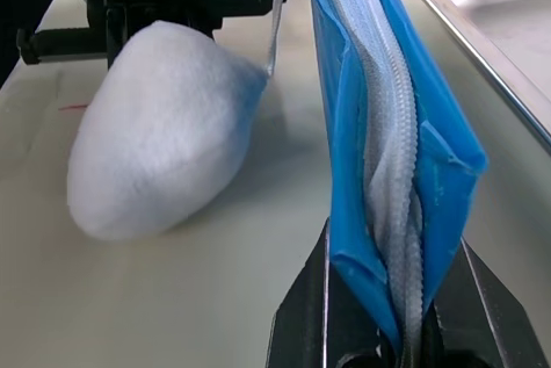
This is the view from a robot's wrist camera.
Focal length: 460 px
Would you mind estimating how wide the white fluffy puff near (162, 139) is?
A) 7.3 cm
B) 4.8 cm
B)
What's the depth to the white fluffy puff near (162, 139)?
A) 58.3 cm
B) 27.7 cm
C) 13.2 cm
C)
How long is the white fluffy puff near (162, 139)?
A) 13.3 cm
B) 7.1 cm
B)
